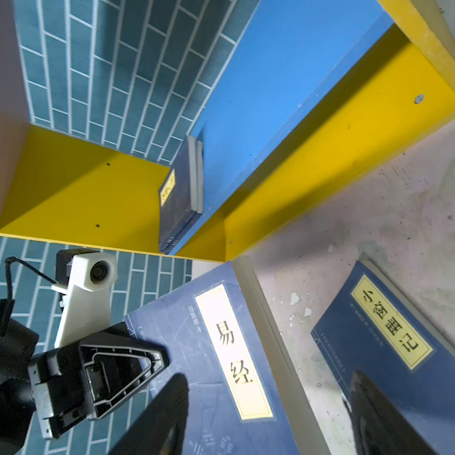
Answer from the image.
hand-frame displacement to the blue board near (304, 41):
4 cm to the right / 13 cm up / 22 cm forward
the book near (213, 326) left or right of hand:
Left
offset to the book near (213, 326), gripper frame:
3 cm to the left / 5 cm down / 8 cm forward
